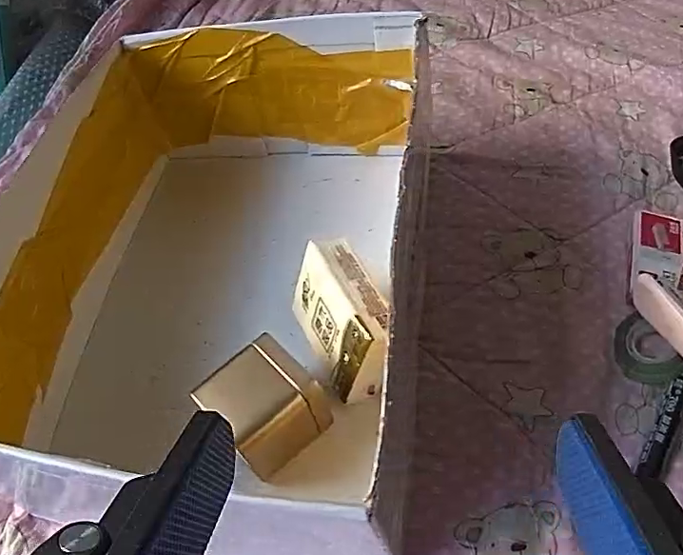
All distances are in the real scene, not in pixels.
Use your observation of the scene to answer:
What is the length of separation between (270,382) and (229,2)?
520mm

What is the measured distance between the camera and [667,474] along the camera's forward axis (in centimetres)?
26.0

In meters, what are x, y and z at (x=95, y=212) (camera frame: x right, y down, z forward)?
(-0.173, -0.044, 0.382)

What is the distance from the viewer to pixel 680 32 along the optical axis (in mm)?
520

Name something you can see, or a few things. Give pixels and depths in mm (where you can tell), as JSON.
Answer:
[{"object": "cream carton", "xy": [342, 314], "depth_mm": 296}, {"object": "white cardboard box", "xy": [407, 231]}, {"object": "pink stapler", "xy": [675, 308], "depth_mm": 275}, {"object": "green tape roll", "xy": [644, 347], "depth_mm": 303}, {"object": "gold tin", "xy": [261, 404], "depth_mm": 274}]

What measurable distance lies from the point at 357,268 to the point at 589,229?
0.173m

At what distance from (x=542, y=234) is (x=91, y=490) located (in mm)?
309

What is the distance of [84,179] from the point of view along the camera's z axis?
367mm

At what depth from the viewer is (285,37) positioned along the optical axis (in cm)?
37.1

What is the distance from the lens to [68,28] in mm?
624

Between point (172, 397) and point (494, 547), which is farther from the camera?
point (172, 397)

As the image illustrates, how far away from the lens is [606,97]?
1.489 ft

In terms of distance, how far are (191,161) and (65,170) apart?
5.27 inches

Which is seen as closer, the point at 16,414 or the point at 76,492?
the point at 76,492

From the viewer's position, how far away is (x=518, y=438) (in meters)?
0.289

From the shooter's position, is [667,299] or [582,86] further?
[582,86]

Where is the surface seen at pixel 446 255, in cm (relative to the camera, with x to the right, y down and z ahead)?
(6.8, -1.4, 37.4)

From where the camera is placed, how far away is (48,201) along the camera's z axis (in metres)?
0.332
